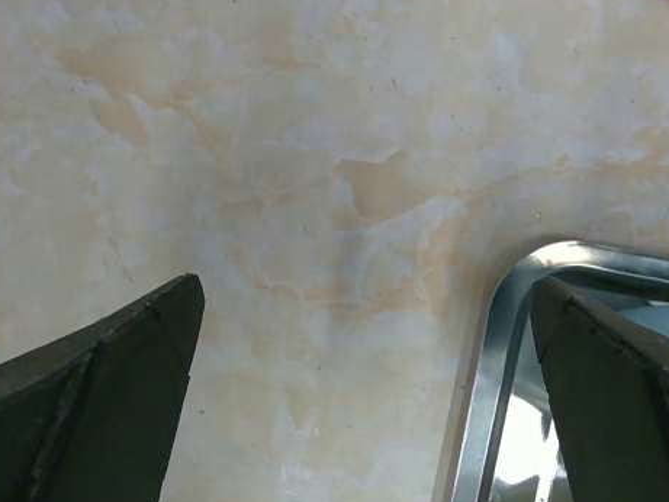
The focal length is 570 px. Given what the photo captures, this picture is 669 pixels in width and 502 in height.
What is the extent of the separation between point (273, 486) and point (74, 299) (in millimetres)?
116

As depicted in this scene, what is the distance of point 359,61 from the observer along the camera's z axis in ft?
0.768

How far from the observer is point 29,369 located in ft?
0.297

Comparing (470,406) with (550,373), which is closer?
(550,373)

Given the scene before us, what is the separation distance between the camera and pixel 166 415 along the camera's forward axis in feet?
0.419

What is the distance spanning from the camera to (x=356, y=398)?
0.246 metres

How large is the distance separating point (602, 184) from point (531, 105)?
47 millimetres

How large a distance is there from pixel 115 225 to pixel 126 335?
14.5 cm

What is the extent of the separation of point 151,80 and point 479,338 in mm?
176

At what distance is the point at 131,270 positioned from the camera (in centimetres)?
24.1

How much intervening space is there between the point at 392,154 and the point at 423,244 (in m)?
0.040

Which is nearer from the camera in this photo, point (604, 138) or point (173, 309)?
point (173, 309)

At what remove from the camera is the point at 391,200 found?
0.239m

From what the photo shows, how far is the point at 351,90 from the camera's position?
23.5cm

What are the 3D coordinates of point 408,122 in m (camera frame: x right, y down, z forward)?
(0.031, -0.054, 0.236)

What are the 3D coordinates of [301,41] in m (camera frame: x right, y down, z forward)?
(-0.014, -0.088, 0.233)

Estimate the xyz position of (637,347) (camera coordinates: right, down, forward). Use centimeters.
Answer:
(5.1, 1.6, 9.4)

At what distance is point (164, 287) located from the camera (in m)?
0.136

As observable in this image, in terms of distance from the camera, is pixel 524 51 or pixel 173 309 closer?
pixel 173 309

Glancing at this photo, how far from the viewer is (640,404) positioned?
8.9 cm

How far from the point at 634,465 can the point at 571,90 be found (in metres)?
0.185
